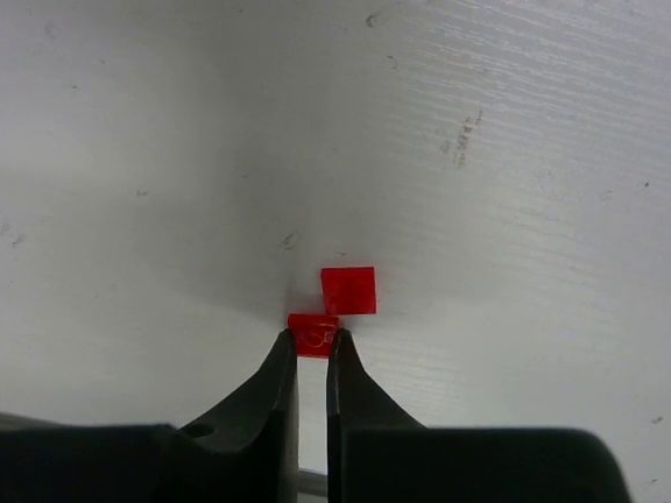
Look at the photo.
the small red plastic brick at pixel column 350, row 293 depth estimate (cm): 14.0
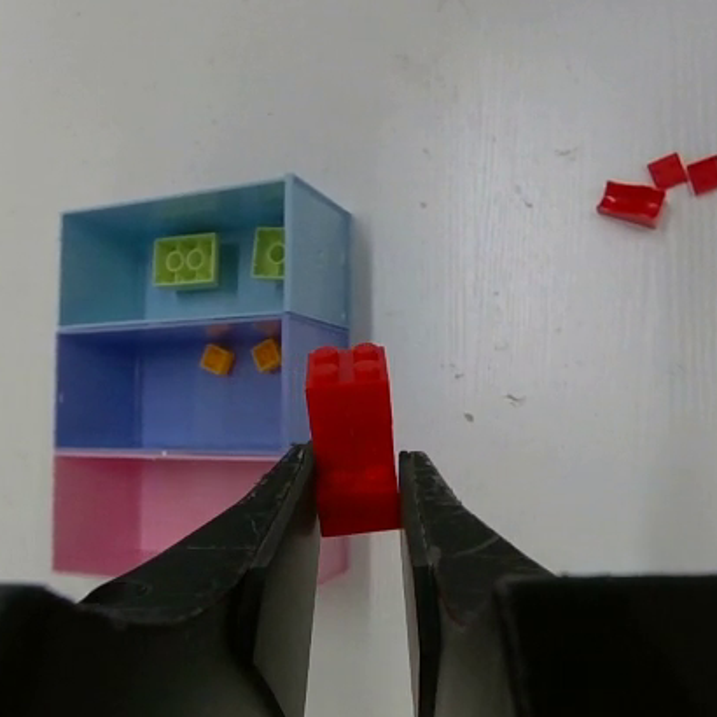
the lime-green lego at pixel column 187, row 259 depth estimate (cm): 44.0
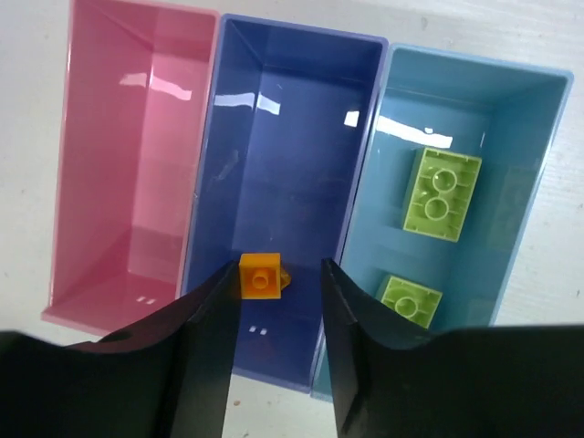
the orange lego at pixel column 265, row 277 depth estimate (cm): 14.1
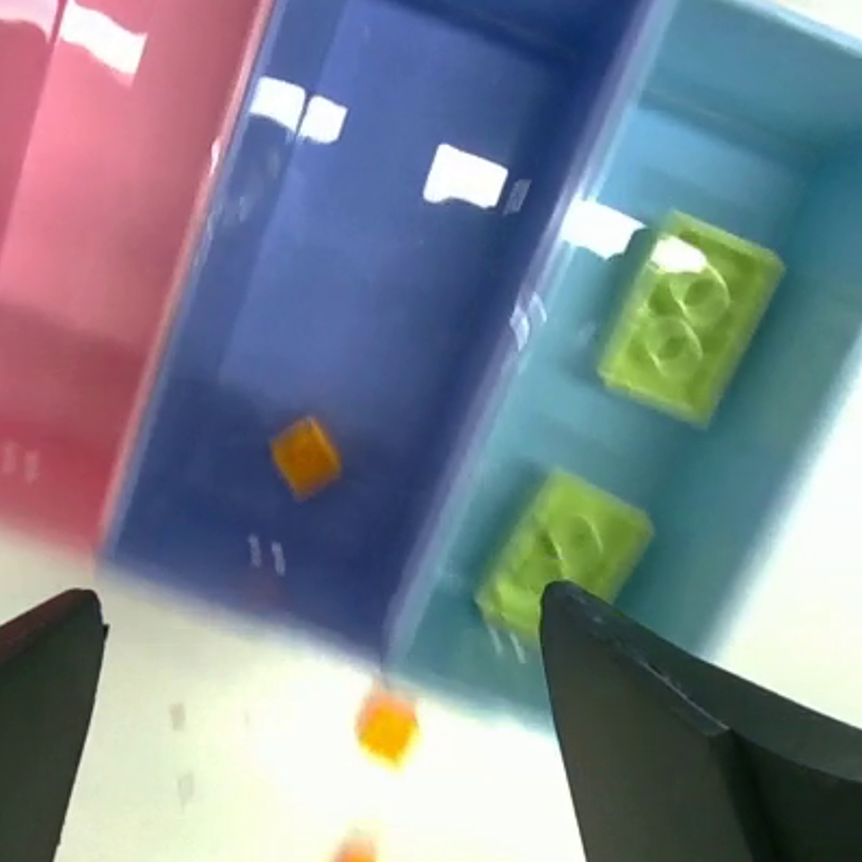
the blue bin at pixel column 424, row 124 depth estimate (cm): 24.2
